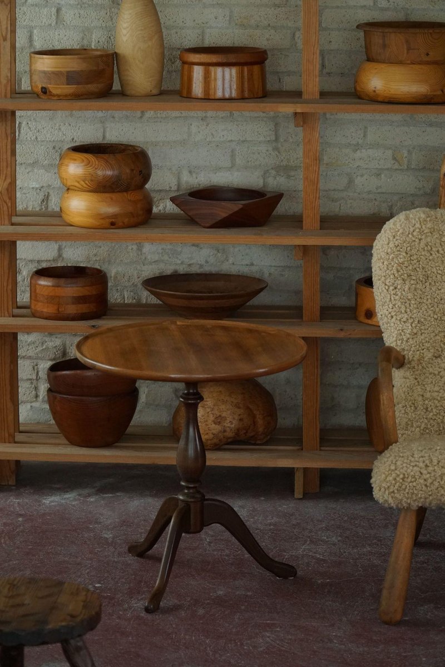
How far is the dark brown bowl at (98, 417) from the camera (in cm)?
519.8
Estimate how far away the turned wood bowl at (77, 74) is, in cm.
490.2
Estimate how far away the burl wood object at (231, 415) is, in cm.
522.7
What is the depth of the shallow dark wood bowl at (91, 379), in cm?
514.3
